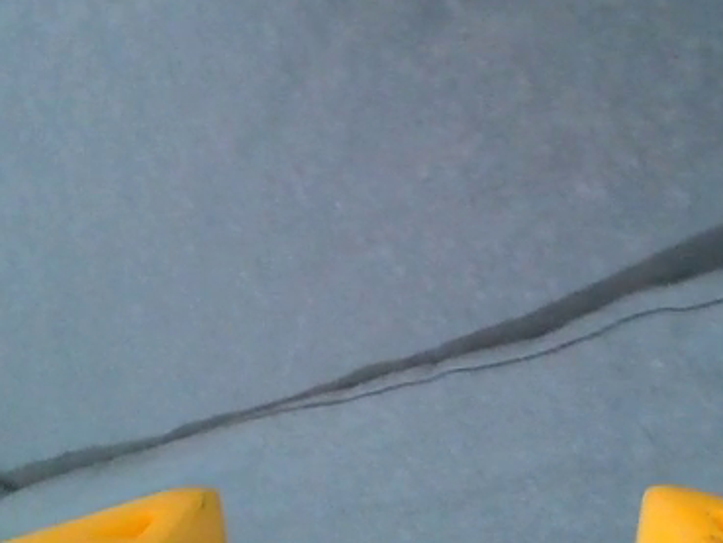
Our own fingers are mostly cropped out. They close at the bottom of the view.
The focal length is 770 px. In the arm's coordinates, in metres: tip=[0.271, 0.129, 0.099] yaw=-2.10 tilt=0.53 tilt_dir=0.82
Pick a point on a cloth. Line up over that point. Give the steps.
Cloth: pixel (578, 320)
Where the gripper would land: (629, 284)
Offset right in the picture ≈ -0.011 m
Offset up in the picture ≈ -0.011 m
Picture right, in the arm's axes = (cos(yaw), sin(yaw)) = (cos(-2.10), sin(-2.10)) = (-0.505, -0.863)
Picture up, in the arm's axes = (-sin(yaw), cos(yaw)) = (0.863, -0.505)
Move = offset right · picture right + offset up · picture up = -0.011 · (-0.505, -0.863) + (-0.011) · (0.863, -0.505) = (-0.004, 0.015) m
New position = tip + move = (0.271, 0.129) + (-0.004, 0.015) = (0.267, 0.144) m
Length of the move = √((-0.004)² + 0.015²) = 0.016 m
Lined up already (within 0.02 m)? 0.016 < 0.02, so yes
